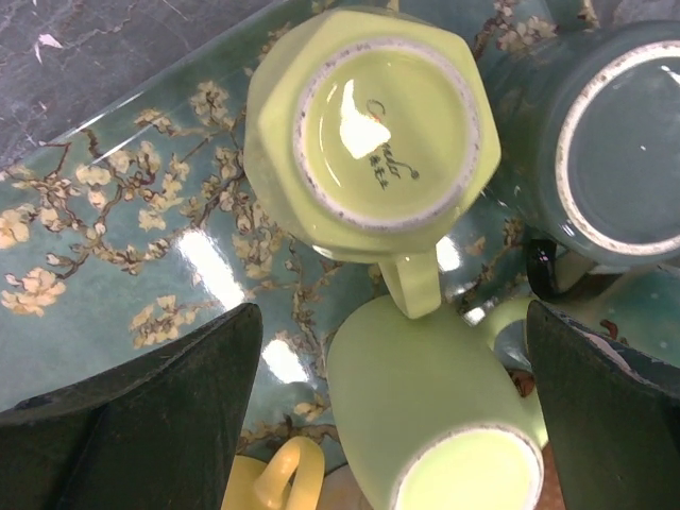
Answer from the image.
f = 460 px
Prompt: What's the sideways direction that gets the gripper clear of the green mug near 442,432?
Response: left

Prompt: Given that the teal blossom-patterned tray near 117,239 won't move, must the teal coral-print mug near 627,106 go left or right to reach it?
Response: left

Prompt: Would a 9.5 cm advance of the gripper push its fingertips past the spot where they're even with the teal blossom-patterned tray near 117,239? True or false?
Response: True.

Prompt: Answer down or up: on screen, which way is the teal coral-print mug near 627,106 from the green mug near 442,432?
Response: up

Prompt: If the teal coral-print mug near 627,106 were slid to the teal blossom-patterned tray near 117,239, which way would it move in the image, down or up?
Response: down

